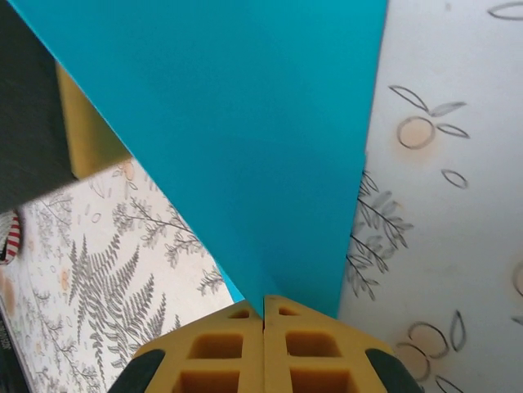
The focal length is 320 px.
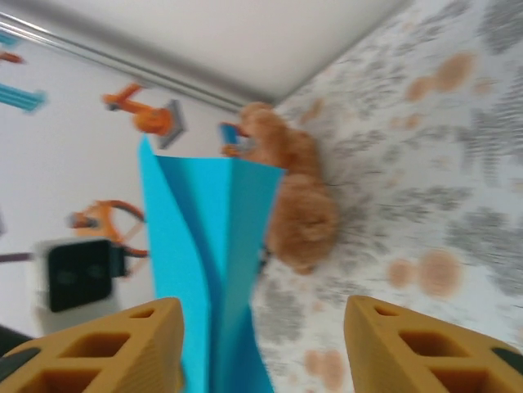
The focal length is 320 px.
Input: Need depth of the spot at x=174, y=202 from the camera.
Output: 155 mm
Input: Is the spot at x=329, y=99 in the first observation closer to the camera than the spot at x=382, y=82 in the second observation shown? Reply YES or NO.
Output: YES
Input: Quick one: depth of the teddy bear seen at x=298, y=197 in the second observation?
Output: 387 mm
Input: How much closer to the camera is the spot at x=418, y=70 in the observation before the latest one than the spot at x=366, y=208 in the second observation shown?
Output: 300 mm
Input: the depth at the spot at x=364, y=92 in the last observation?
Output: 444 mm
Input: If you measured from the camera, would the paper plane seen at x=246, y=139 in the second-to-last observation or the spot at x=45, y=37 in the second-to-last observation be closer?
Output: the spot at x=45, y=37 in the second-to-last observation
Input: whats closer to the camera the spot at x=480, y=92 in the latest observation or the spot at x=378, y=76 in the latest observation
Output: the spot at x=480, y=92 in the latest observation
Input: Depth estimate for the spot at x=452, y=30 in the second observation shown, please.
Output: 327 mm
